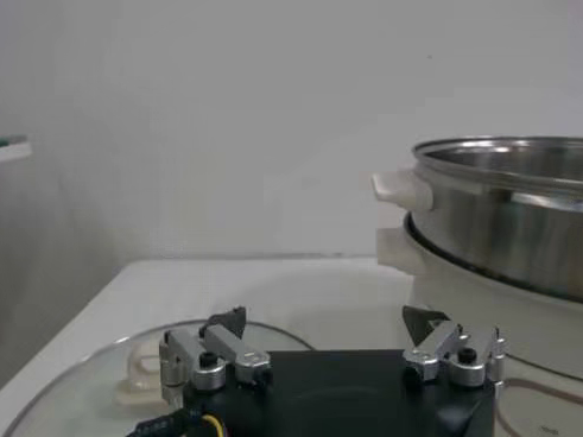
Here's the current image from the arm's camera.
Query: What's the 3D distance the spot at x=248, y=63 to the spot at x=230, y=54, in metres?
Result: 0.030 m
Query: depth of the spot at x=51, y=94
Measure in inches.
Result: 24.3 in
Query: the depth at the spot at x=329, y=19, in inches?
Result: 22.8 in
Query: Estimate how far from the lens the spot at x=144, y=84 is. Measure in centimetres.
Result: 61.1 cm
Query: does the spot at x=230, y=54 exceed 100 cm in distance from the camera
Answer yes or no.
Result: no
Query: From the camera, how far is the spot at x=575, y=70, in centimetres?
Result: 59.2 cm
